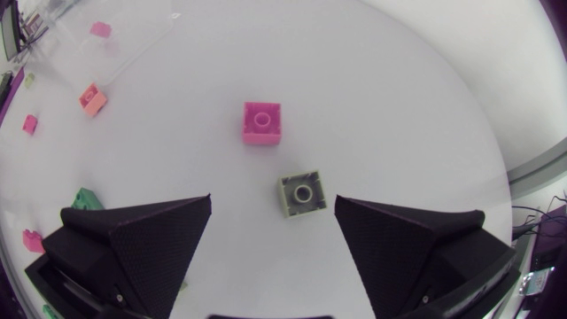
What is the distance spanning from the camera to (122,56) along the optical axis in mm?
184

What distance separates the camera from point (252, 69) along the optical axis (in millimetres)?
211

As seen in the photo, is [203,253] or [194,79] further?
[194,79]

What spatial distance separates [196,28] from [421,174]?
1.136 feet

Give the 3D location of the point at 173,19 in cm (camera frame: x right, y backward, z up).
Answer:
(-16.4, -24.3, 20.9)

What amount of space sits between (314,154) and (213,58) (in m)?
0.159

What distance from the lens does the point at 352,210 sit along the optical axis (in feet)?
0.276

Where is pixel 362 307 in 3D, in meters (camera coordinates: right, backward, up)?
(0.081, -0.130, -0.147)

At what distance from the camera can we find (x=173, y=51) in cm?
21.4

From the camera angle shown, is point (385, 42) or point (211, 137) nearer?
point (211, 137)

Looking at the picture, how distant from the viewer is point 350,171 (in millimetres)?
178

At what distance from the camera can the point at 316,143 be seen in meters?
0.185

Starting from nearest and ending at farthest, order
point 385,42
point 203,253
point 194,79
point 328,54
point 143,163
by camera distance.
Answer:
point 203,253, point 143,163, point 194,79, point 328,54, point 385,42

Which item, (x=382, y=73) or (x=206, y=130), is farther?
(x=382, y=73)

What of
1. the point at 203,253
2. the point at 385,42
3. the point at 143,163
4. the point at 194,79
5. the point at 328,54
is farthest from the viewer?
the point at 385,42

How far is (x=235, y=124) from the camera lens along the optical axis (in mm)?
184

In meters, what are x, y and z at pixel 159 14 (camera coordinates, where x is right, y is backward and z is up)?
(-0.156, -0.193, 0.181)

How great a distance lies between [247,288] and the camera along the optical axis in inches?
5.25

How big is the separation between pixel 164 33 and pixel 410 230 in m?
0.333

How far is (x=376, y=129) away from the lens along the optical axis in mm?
199

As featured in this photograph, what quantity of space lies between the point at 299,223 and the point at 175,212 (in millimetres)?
113

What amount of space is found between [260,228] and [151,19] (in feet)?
0.920

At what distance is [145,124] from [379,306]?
9.04 inches
